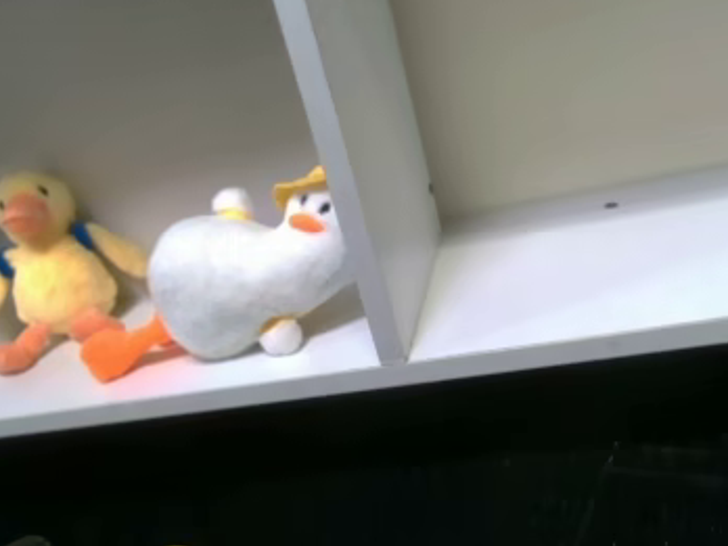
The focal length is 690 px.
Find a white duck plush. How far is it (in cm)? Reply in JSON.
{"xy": [241, 277], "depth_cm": 34.4}
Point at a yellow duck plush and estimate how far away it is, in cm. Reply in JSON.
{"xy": [51, 268], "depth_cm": 45.0}
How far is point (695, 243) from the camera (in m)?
0.355
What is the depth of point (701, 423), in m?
0.363
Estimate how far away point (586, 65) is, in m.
0.425
